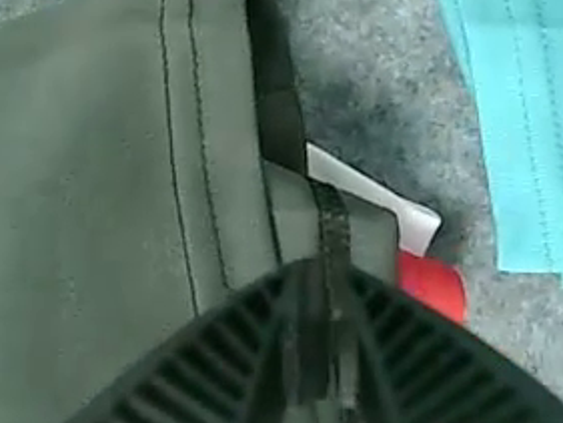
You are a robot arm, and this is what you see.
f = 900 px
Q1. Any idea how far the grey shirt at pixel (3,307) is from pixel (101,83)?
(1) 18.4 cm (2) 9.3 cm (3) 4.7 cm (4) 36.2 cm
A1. 3

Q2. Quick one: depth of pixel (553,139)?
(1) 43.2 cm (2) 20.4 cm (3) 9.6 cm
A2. 2

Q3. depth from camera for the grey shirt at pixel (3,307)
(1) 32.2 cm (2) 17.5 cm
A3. 2

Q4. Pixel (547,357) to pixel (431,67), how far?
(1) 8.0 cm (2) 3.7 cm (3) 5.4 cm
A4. 1

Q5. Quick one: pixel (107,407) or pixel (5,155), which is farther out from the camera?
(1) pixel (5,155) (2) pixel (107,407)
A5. 1

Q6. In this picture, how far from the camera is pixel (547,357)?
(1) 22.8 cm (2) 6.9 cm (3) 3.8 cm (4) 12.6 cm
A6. 1

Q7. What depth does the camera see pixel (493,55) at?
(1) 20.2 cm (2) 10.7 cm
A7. 1

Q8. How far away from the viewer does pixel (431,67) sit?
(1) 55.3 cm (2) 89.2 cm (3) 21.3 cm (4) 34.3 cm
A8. 3

